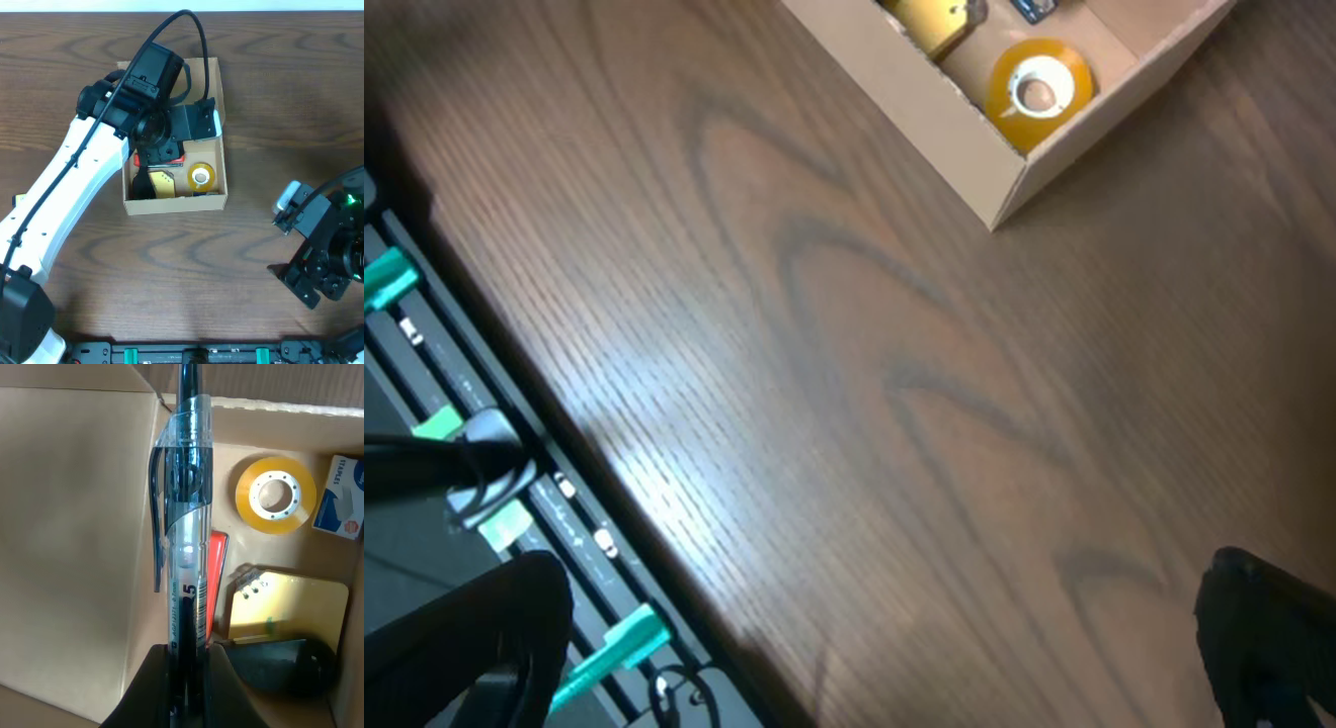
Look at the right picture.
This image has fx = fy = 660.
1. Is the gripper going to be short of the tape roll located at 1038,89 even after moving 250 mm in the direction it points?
yes
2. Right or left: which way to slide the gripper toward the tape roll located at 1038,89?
right
